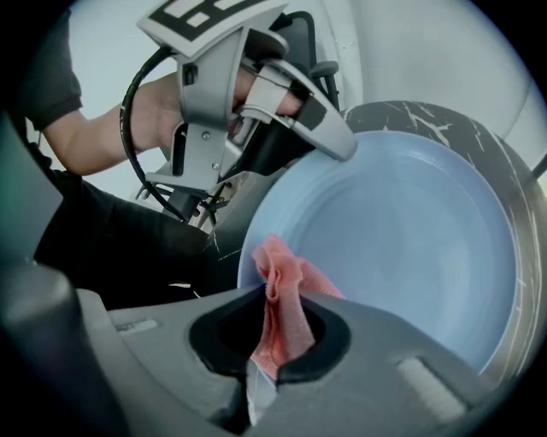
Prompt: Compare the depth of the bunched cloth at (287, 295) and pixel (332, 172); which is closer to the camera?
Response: the bunched cloth at (287, 295)

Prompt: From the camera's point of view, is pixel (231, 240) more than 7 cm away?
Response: Yes

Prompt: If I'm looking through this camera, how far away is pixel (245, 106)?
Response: Pixel (245, 106) sits about 7.8 cm away.

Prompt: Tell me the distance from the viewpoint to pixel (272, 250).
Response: Estimated at 10.1 cm.

